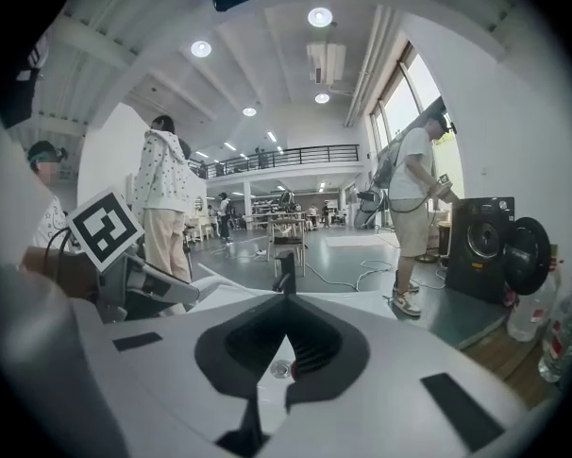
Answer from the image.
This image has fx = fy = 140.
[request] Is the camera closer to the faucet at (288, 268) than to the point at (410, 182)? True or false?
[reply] True
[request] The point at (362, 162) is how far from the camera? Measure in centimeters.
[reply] The depth is 480cm.
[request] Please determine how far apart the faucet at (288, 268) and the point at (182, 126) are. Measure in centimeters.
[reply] About 844cm.
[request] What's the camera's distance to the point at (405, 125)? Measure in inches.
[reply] About 92in.
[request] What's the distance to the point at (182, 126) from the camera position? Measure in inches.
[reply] 199in, roughly.
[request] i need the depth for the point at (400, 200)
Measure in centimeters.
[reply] Depth: 83cm.
